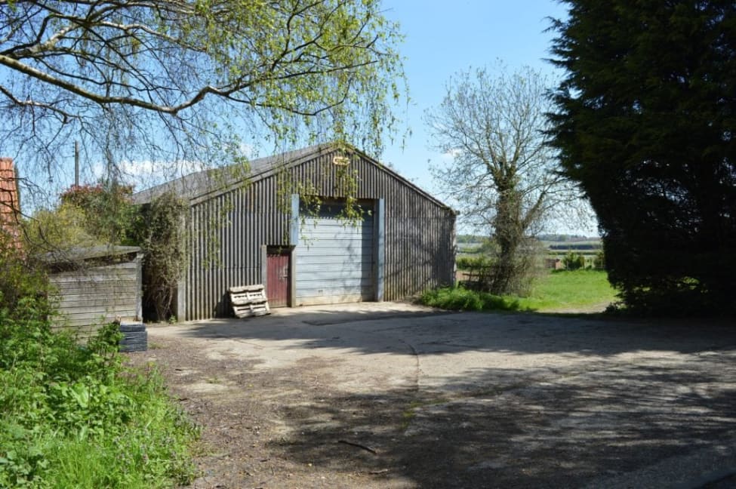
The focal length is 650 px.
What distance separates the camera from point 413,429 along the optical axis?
646 cm

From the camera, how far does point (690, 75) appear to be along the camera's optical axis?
1386cm

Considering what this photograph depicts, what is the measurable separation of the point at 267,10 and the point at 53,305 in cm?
721

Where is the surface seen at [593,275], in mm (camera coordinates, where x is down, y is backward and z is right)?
(1645, -33969, 11849)

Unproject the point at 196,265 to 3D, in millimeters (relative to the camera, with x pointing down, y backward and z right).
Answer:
(532, -16578, -4390)

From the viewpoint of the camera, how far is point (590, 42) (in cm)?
1548

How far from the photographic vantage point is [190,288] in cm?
1644

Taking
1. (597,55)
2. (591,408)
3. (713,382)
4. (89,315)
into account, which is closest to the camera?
(591,408)

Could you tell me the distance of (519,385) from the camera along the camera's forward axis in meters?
8.29

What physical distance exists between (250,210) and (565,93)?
346 inches

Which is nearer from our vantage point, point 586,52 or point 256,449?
point 256,449

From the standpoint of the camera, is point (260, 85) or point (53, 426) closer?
point (53, 426)

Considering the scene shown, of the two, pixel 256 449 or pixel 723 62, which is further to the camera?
pixel 723 62

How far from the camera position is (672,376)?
8742 millimetres

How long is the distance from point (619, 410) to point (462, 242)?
1661cm

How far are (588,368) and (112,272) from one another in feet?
30.0

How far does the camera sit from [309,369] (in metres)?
9.84

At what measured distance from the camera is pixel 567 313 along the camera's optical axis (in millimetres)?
18422

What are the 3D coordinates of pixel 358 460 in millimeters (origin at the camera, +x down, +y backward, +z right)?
(1872, -5602, -78)

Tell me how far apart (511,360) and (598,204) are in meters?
6.85

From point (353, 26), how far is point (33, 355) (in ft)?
17.4

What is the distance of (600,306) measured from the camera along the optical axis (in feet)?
71.3

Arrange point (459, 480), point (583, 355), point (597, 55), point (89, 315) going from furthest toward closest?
point (597, 55) → point (89, 315) → point (583, 355) → point (459, 480)
